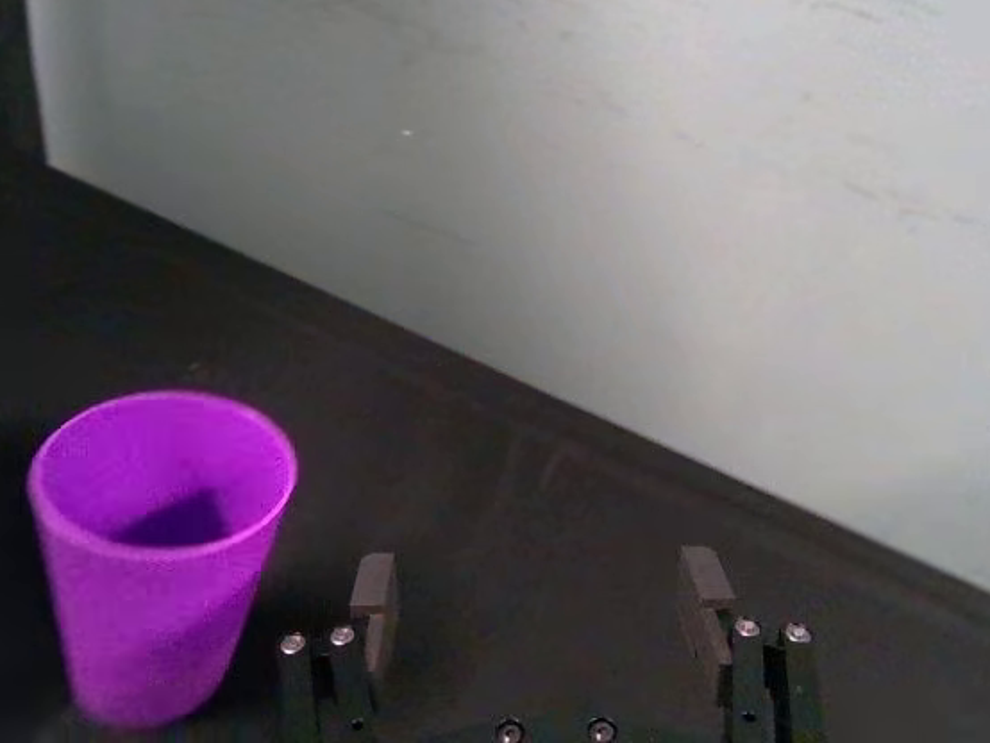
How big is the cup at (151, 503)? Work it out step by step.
Real span ~ 10.4 cm
Edges: (78, 704), (192, 394)
Apparent span = sqrt((192 - 78)**2 + (704 - 394)**2) = 330 px
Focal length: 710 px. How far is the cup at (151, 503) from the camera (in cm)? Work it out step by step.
Depth = focal length * real span / apparent span = 710 * 10.4 / 330 = 22.4 cm
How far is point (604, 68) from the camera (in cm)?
63.2
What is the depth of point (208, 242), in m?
0.473
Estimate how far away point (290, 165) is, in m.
0.780
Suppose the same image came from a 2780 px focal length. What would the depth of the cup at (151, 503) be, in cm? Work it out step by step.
Depth = focal length * real span / apparent span = 2780 * 10.4 / 330 = 87.6 cm
